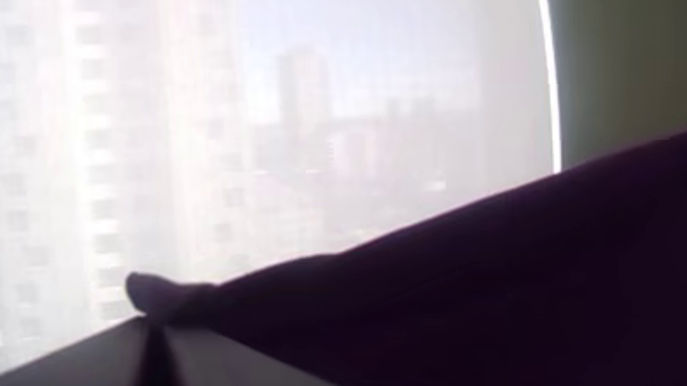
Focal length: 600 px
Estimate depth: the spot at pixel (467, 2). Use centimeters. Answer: 118.0 centimeters
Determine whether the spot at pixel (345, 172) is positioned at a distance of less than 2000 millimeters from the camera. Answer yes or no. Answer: yes
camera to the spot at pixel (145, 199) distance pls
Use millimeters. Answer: 896 millimeters
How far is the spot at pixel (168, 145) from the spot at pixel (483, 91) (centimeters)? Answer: 65.8 centimeters
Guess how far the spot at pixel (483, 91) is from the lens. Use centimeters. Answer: 121.6 centimeters
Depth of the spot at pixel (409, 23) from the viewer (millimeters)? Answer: 1110 millimeters
